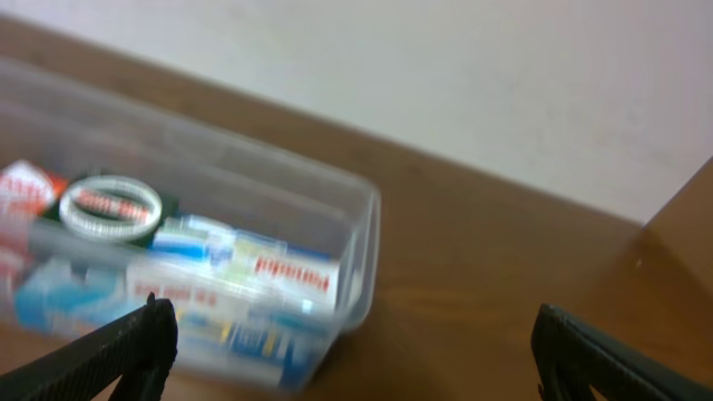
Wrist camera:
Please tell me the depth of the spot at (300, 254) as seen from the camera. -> Around 9.9 inches.
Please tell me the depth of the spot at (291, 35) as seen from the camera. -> Around 20.7 inches.
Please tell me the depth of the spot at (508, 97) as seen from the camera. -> Around 21.7 inches.
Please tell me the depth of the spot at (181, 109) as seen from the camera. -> Around 18.7 inches.
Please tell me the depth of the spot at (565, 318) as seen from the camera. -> Around 3.3 inches.
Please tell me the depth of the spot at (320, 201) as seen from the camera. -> Around 11.1 inches.
